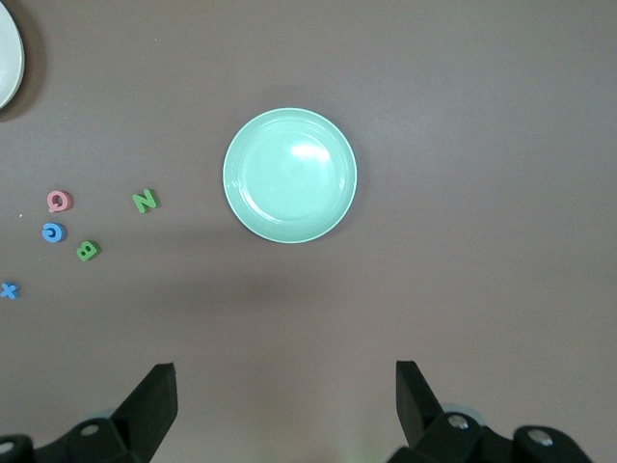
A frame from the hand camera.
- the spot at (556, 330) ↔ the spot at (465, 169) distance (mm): 308
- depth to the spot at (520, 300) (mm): 597
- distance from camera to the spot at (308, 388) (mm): 633
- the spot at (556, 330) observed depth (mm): 603
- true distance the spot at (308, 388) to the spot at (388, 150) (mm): 413
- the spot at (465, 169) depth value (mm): 566
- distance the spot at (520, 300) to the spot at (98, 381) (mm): 724
